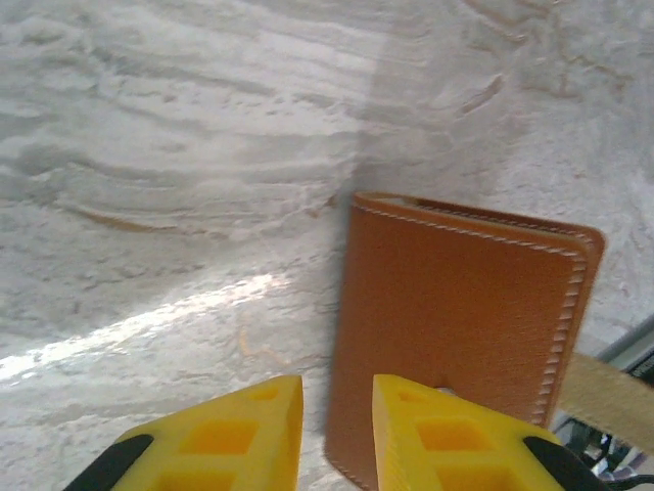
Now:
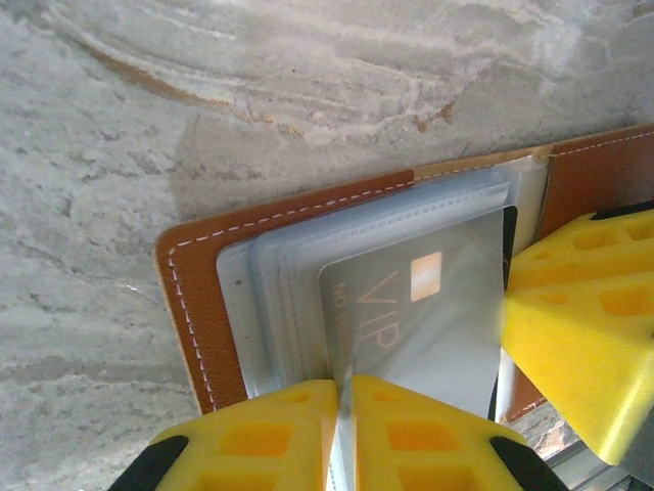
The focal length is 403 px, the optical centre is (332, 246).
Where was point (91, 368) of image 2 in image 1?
[99, 409]
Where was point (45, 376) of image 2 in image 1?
[69, 419]
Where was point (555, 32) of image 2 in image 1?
[405, 135]
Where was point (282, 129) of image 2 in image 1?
[213, 235]
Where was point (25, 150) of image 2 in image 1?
[48, 279]
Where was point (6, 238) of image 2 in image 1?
[41, 333]
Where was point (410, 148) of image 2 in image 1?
[308, 230]
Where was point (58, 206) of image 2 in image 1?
[71, 307]
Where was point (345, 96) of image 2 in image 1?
[255, 207]
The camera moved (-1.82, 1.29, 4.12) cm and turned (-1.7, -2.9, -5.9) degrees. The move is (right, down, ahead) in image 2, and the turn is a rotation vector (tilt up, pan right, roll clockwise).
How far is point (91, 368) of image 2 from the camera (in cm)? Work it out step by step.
In image 1: (99, 409)
Lens distortion: small
Without the rotation = (99, 409) rotated by (1.7, 2.9, 5.9) degrees = (114, 368)
Disparity in x = 114 − 91 = 23 px
Pixels from centre = 114 − 332 = -218 px
Depth = (focal length × move right − pixels from centre × move ahead) / disparity = (403 × (-1.82) − (-218) × 4.12) / 23 = (-733.46 − (-898.16)) / 23 = 164.7 / 23 = 7.2 cm
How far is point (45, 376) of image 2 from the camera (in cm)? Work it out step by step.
In image 1: (69, 419)
Lens distortion: small
Without the rotation = (69, 419) rotated by (1.7, 2.9, 5.9) degrees = (85, 374)
Disparity in x = 85 − 45 = 40 px
Pixels from centre = 85 − 332 = -247 px
Depth = (focal length × move right − pixels from centre × move ahead) / disparity = (403 × (-1.82) − (-247) × 4.12) / 40 = (-733.46 − (-1017.64)) / 40 = 284.18 / 40 = 7.1 cm
